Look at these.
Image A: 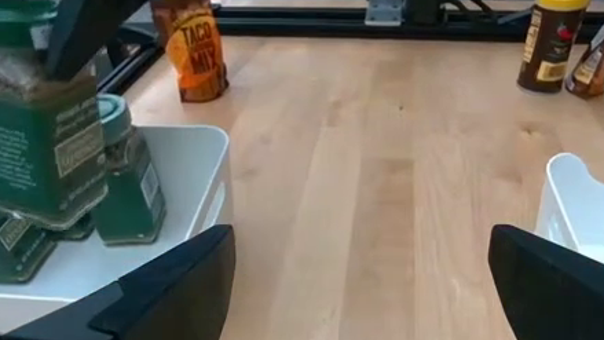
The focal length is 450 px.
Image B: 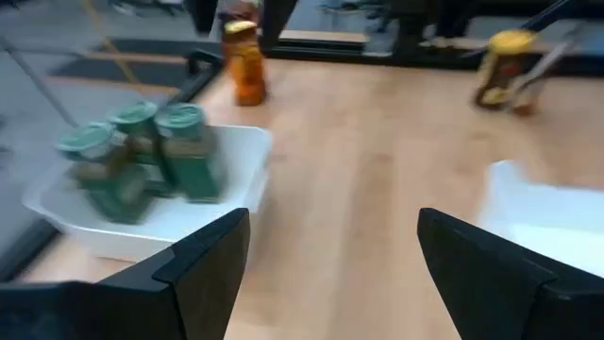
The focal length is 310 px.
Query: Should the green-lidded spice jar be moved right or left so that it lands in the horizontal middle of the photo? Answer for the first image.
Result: right
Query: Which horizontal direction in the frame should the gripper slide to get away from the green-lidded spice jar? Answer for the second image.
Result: right
